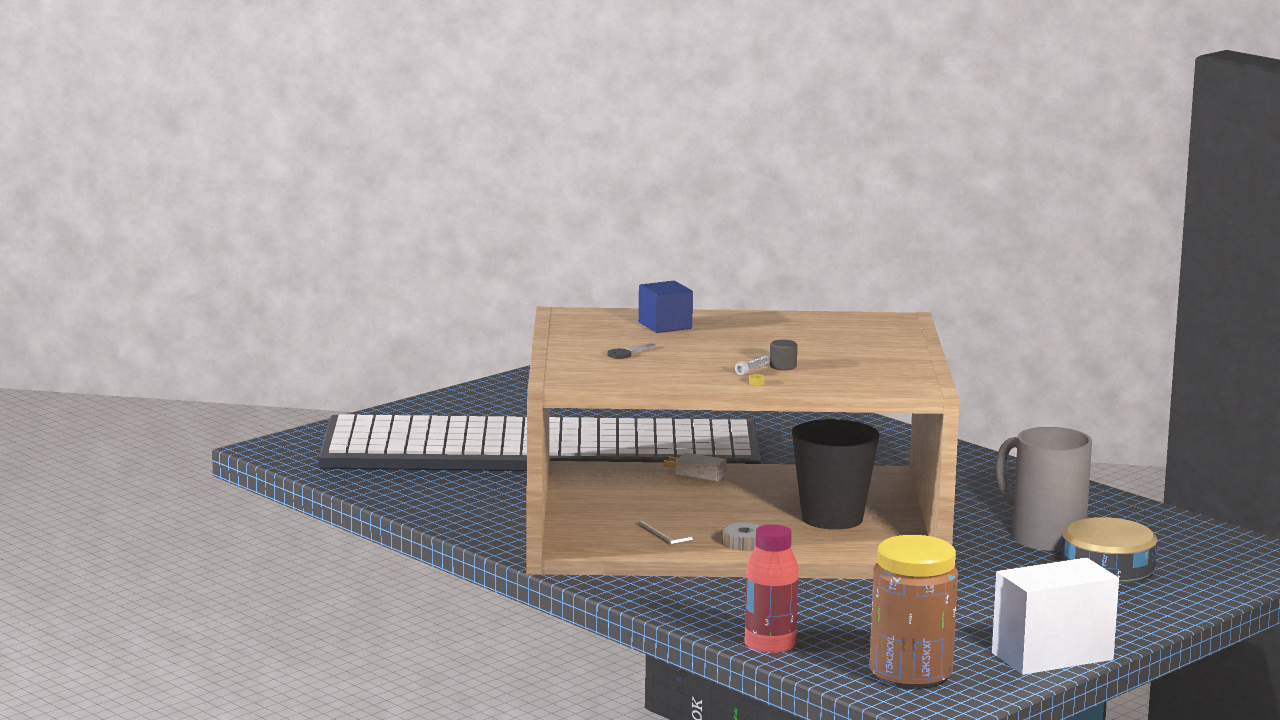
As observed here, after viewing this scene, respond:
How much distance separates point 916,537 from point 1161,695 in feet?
6.376

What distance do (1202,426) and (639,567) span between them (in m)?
1.678

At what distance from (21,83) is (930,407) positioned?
333.5 cm

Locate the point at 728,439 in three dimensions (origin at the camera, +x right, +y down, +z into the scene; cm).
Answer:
(8.8, 7.9, 302.0)

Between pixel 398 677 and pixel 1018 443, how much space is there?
6.265ft

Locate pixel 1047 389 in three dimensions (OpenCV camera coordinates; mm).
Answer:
(739, 54, 5481)

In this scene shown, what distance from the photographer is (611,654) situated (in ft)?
15.124

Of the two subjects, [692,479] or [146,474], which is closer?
[692,479]

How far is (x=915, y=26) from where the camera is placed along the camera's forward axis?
17.479 feet

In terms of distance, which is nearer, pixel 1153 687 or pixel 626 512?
pixel 626 512

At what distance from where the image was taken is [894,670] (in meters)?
2.468

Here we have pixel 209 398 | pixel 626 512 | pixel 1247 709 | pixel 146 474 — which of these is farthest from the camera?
pixel 209 398

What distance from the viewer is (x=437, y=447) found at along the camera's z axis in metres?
2.982

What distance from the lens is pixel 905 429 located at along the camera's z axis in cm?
311.4

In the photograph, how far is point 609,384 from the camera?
8.799ft

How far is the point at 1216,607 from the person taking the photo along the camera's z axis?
2656mm

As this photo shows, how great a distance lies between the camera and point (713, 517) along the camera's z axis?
2814 millimetres
